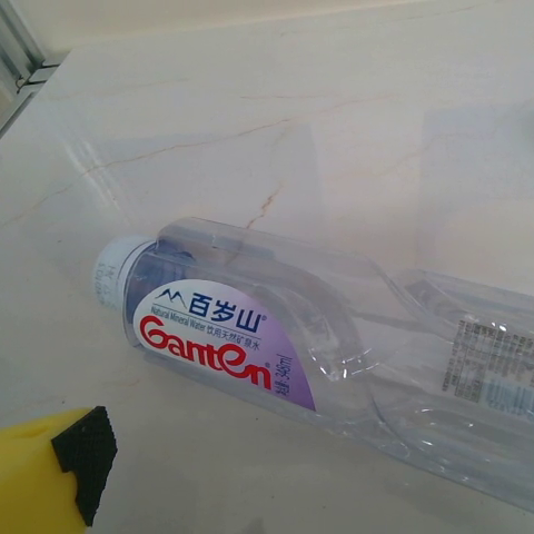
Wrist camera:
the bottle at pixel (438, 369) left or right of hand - right
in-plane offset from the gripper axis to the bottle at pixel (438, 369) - 4.3 centimeters right / 3.1 centimeters down
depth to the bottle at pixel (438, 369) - 15.9 centimeters
